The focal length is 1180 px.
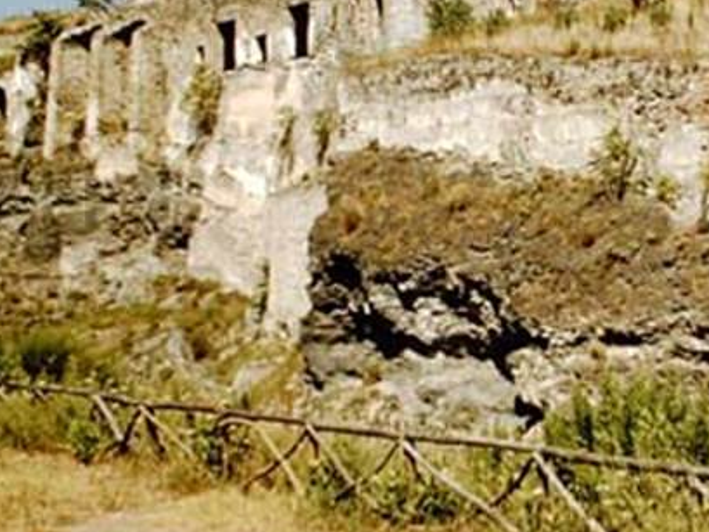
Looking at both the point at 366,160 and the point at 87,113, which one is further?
the point at 87,113

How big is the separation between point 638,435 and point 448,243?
11.0 meters

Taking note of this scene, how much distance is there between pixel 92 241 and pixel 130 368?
8177mm

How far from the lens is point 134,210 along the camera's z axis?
35.7m

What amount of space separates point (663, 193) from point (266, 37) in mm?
17301

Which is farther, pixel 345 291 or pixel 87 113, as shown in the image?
pixel 87 113

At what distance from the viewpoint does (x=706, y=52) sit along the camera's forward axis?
931 inches

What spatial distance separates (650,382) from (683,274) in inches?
249

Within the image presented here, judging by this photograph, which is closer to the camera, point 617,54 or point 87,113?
point 617,54

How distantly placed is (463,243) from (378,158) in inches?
154

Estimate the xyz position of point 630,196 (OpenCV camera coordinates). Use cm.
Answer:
(542, -136, 2283)

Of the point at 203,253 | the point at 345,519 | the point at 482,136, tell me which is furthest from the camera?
the point at 203,253

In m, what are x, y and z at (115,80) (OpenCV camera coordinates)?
(-7.44, -5.87, 38.27)

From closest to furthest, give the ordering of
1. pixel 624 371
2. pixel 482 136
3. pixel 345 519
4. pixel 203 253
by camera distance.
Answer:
1. pixel 345 519
2. pixel 624 371
3. pixel 482 136
4. pixel 203 253

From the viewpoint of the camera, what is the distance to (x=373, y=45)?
1317 inches

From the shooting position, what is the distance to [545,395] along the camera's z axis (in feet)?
73.5

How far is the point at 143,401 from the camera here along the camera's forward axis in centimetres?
1922

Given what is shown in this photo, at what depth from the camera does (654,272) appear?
21.7 m

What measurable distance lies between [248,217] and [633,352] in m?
14.3

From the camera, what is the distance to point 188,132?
118 feet

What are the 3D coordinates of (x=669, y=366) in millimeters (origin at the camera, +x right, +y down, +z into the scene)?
(5680, 1829, 20926)

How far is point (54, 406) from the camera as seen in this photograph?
818 inches

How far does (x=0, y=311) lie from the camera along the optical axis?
35.6 m
